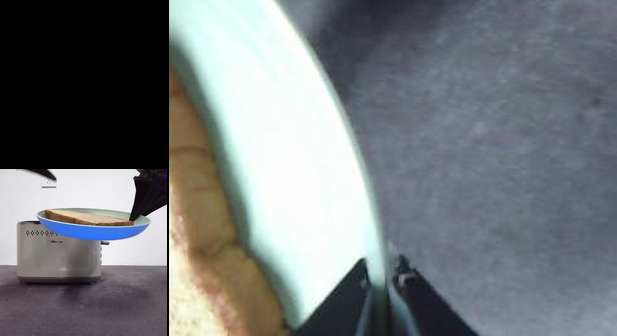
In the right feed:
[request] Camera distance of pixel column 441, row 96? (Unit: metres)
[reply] Roughly 0.303 m from the viewpoint.
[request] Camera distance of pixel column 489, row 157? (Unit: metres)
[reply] Roughly 0.292 m from the viewpoint.
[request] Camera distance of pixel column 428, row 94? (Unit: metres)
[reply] Roughly 0.306 m from the viewpoint.
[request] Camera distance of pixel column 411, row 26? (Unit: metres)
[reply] Roughly 0.314 m from the viewpoint.
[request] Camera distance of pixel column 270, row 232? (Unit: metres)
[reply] Roughly 0.168 m from the viewpoint.
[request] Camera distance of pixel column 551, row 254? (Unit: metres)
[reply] Roughly 0.277 m from the viewpoint.
